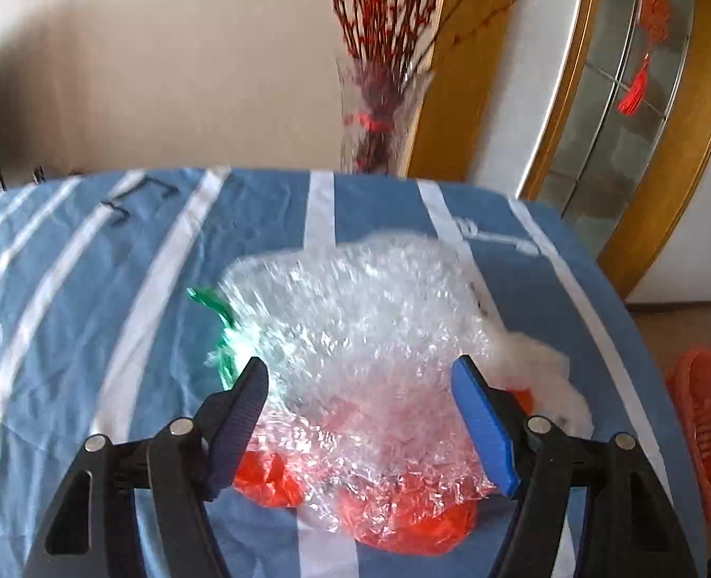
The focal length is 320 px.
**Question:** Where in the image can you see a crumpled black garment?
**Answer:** not visible

**Question:** Say the depth of the green scrap. Report lengths in mm.
**Answer:** around 166 mm

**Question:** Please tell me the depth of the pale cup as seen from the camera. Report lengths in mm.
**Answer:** no pale cup visible

